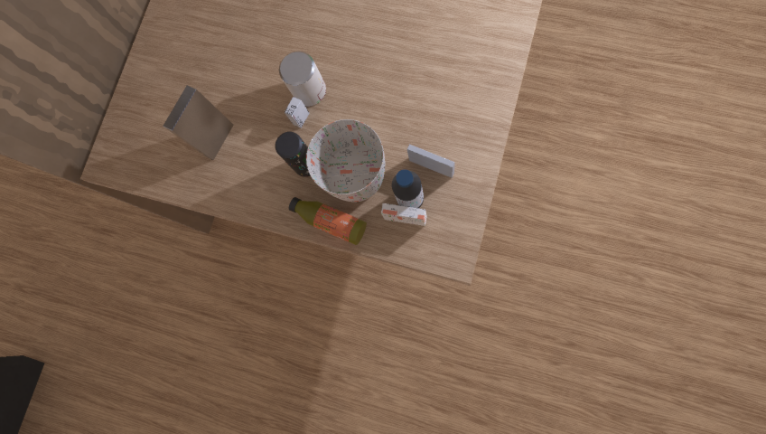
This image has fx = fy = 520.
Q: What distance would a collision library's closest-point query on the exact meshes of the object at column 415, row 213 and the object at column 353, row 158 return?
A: 0.03 meters
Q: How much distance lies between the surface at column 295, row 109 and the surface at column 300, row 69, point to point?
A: 0.08 meters
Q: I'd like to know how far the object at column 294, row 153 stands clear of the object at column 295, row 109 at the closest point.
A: 0.06 meters
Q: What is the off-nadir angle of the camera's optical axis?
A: 14 degrees
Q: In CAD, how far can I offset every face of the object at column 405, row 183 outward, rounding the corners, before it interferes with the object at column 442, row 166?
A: 0.05 meters
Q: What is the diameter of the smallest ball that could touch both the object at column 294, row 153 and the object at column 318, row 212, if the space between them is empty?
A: 0.05 meters
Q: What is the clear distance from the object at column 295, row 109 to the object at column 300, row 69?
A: 0.01 meters
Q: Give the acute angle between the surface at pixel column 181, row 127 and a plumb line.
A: 0 degrees
